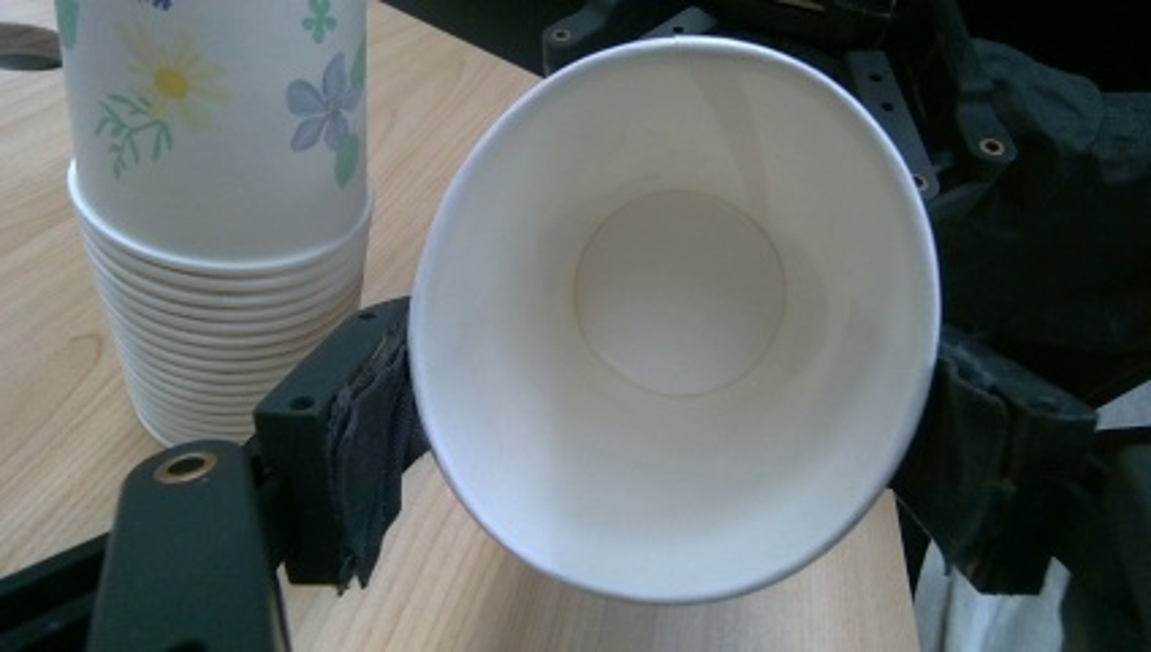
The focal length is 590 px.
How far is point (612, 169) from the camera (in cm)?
10.0
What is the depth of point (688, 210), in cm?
11.8
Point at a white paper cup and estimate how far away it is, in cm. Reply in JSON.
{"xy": [674, 332], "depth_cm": 13.1}
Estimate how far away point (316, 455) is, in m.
0.069
